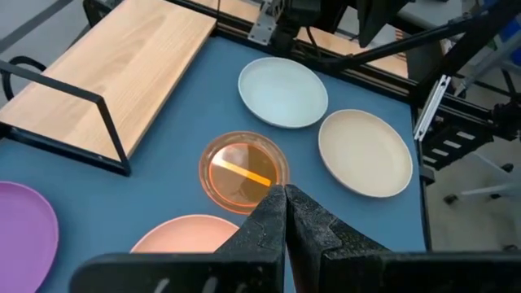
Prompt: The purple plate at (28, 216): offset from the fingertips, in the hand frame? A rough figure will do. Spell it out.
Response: thirty-three centimetres to the left, fifteen centimetres down, twenty centimetres forward

